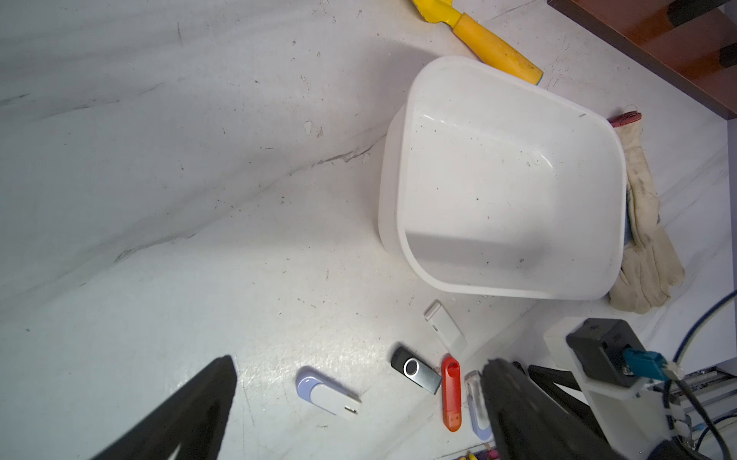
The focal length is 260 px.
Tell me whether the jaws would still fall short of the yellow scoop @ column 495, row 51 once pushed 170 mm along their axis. yes
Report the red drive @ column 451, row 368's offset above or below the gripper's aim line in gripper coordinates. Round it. 14 cm down
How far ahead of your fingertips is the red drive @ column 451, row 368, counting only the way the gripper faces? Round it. roughly 11 cm
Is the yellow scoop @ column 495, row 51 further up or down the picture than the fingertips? up
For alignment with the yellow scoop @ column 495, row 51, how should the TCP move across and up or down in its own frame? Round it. 14 cm right, 12 cm up
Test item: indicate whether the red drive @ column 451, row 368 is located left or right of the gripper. right
